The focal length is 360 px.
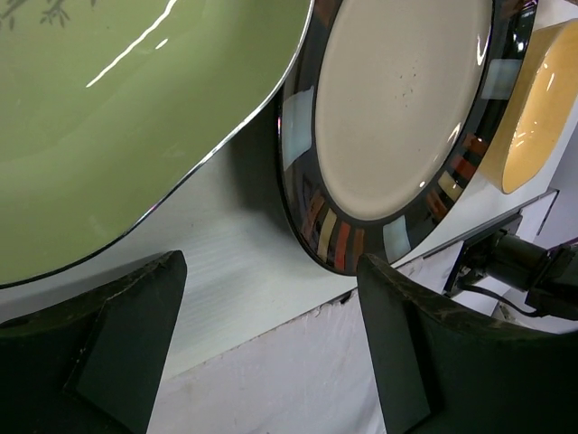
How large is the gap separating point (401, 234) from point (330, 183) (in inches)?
3.45

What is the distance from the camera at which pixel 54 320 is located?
0.254 ft

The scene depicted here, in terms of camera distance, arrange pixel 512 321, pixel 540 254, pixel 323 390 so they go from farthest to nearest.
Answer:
pixel 512 321
pixel 540 254
pixel 323 390

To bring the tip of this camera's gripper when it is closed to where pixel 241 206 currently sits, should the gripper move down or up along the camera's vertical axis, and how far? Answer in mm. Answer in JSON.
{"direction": "up", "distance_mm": 23}

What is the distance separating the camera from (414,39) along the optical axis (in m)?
0.19

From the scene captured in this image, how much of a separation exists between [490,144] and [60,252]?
1.023ft

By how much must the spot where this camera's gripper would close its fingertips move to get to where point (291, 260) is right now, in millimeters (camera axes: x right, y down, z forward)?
(11, 7, 60)

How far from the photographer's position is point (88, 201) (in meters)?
0.10

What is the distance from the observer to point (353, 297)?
280 mm

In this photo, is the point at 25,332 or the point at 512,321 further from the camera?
the point at 512,321

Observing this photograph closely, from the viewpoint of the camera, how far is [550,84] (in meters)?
0.34

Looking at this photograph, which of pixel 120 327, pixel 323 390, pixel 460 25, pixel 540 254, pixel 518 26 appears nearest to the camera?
pixel 120 327

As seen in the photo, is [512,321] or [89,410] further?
[512,321]

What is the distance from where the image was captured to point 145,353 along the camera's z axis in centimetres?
11.0

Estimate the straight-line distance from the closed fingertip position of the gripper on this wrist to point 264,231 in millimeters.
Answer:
37

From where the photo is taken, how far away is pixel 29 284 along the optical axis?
118 millimetres

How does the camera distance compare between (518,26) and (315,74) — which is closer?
(315,74)

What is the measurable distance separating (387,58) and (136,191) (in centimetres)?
14.4

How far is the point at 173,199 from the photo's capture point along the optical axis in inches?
5.58

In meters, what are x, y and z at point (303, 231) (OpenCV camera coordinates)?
(0.010, 0.005, 0.165)

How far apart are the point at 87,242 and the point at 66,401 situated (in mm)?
39

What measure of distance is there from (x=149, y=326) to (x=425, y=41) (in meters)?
0.20

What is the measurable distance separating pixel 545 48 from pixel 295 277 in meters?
0.24

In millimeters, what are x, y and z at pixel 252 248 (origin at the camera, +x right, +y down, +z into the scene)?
(-15, 14, 183)

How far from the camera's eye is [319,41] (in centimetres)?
13.5

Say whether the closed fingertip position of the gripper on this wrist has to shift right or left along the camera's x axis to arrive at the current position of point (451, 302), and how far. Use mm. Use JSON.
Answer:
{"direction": "right", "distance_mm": 48}

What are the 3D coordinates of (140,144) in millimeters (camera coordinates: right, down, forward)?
(-43, -23, 108)
